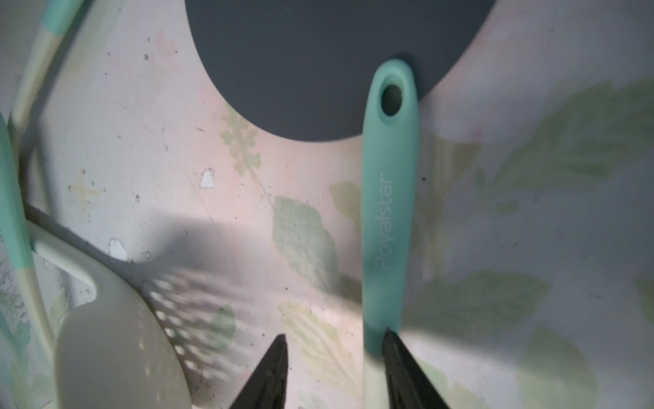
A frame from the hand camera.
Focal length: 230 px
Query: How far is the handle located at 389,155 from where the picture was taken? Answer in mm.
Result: 82
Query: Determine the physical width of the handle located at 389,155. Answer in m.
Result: 0.019
